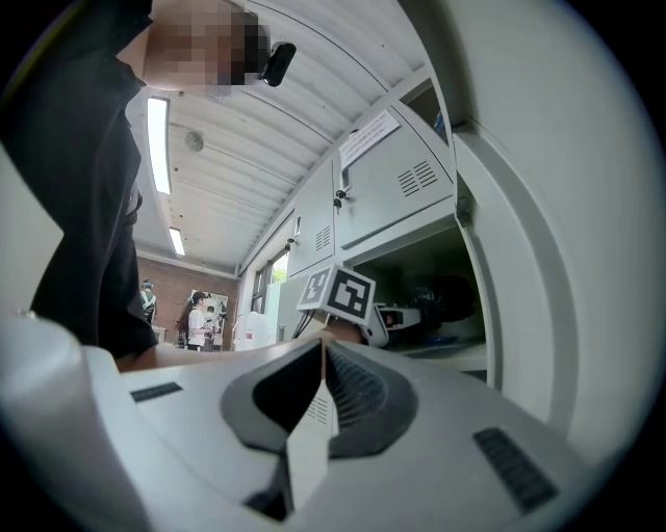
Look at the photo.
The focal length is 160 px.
1. Distance of the surface at (389,232) from the lens?
It's about 287 mm away.
2. What's the as-the-crow-flies distance from the surface at (263,271) to the surface at (389,232)?
About 3910 mm apart.
3. how much further back is the surface at (418,150) compared to the surface at (328,288)
About 73 mm further away.
4. Is the surface at (307,126) set back farther from the camera than the surface at (263,271)? Answer yes or no.
no
5. Depth of the surface at (432,257) from the viewer?
Approximately 329 mm.
6. Between the surface at (264,335) and the surface at (432,257), what's the distance?
1637 mm or so.
7. Can you estimate how far the surface at (418,150) is from the surface at (307,126)?
I get 1580 mm.
8. depth of the surface at (264,335)
Roughly 1471 mm from the viewpoint.
